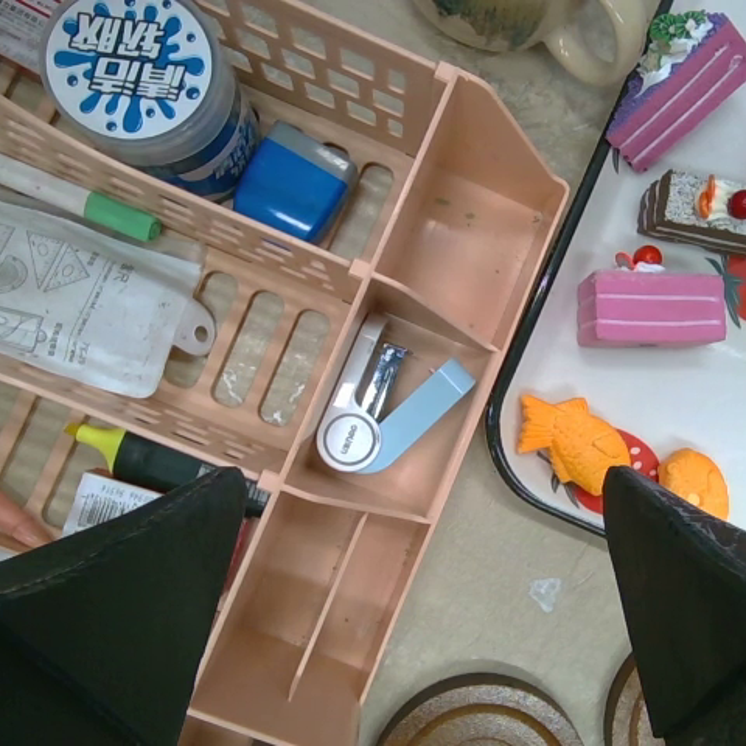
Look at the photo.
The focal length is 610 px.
Scanning the image from left to right, is the metal nail clipper passed before the round tub lid? Answer in JSON.
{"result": "no"}
If your eyes travel down the frame, which of the round tub lid or the white packet at (x=58, y=303) is the final one they meet? Answer in JSON.
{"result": "the white packet"}
Sweeping sideways from the photo's centre, which direction gets you to the white packet at (x=58, y=303) before you hit the edge, right or left? Answer in JSON.
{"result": "left"}
Ranked by vertical place in the image, with rank 1 nearest the top edge, which of the metal nail clipper or the round tub lid has the lower-numbered rank? Answer in JSON.
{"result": "the round tub lid"}
If something is placed just right of the round tub lid in the picture, is it on the side of the round tub lid that faces the toy sweets? Answer in JSON.
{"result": "yes"}
